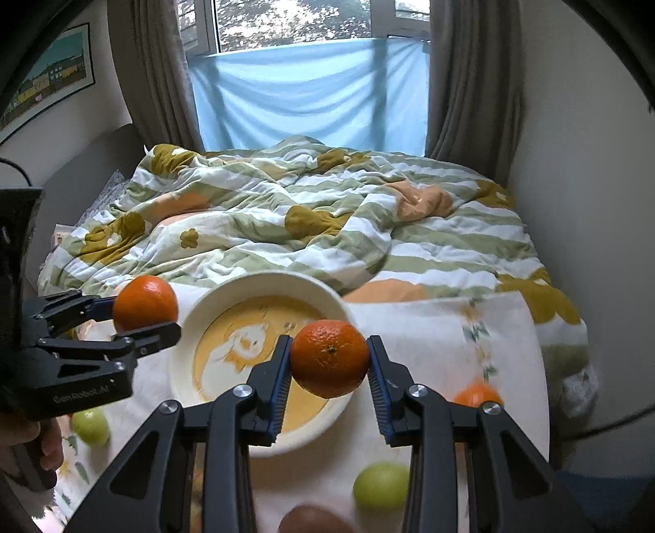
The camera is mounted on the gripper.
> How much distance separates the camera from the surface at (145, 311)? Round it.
Around 14 cm.
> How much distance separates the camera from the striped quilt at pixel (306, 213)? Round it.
Around 66 cm.
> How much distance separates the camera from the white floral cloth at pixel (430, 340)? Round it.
Around 26 cm.
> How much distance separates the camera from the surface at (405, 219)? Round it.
Around 69 cm.
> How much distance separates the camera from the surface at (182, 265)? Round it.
Around 63 cm.
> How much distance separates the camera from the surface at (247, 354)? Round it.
Around 25 cm.
